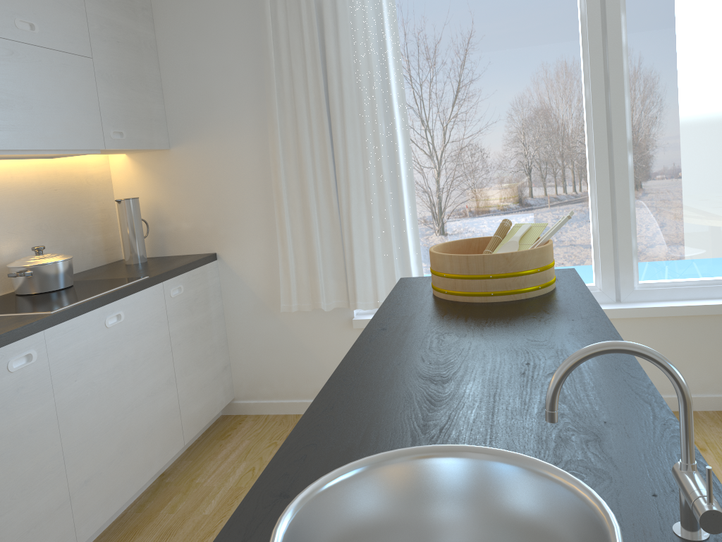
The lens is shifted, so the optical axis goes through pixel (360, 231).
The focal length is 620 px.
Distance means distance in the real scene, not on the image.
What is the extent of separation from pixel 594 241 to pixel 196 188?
2.15 meters

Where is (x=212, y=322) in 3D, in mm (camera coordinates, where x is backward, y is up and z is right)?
(-3407, -498, -810)

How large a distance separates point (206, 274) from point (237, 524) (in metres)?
2.69

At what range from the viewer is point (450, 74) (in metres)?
3.22

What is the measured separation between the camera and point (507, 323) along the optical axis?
1.54m

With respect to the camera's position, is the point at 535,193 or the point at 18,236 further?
the point at 535,193

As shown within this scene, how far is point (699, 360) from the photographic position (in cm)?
306

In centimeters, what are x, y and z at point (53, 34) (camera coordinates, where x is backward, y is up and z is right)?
(-261, 82, -129)

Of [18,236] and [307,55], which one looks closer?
[18,236]

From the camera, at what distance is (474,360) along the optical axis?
1.30 meters

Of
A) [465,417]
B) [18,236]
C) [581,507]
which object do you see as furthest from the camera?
[18,236]

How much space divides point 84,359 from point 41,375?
231 millimetres

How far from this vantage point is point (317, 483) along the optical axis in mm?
848

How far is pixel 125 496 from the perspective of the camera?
254cm

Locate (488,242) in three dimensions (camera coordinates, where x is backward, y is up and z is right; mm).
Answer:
(-2106, -37, 432)

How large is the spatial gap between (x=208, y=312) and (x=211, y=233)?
1.45ft

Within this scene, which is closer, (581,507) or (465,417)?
(581,507)

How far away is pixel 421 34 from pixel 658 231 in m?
1.55

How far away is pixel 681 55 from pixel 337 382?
103 inches

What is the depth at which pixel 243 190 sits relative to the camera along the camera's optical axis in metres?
3.43

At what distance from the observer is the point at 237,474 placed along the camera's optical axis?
289cm

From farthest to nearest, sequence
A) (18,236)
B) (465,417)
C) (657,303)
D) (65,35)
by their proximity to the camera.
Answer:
1. (657,303)
2. (18,236)
3. (65,35)
4. (465,417)

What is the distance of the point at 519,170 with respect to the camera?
3208mm
